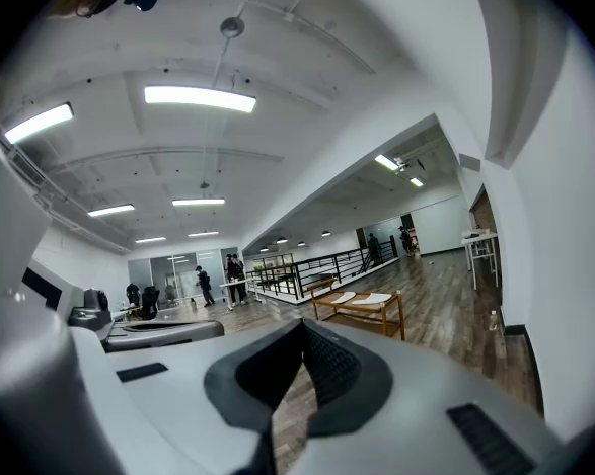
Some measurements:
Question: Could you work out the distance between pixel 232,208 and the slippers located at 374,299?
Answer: 5.91 m.

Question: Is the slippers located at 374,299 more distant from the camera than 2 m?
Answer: No.

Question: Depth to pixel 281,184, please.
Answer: 3.58 m.

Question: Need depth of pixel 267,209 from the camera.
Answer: 4.42 m.

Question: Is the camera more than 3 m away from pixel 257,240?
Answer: Yes.

